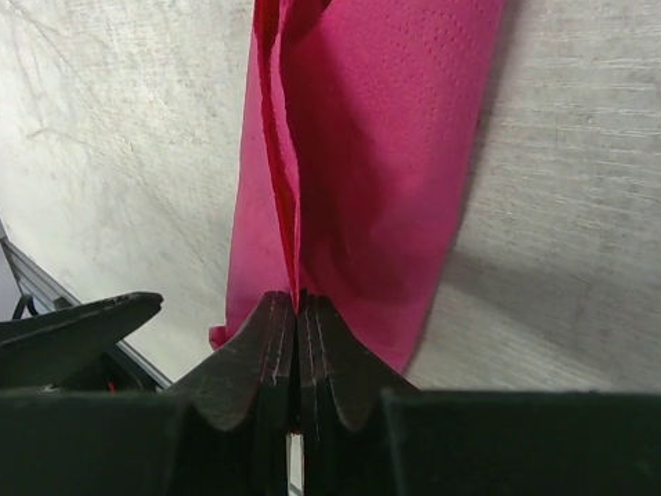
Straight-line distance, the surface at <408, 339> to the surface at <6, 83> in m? 0.381
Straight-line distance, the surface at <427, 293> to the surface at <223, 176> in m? 0.104
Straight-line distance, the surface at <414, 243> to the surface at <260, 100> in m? 0.056
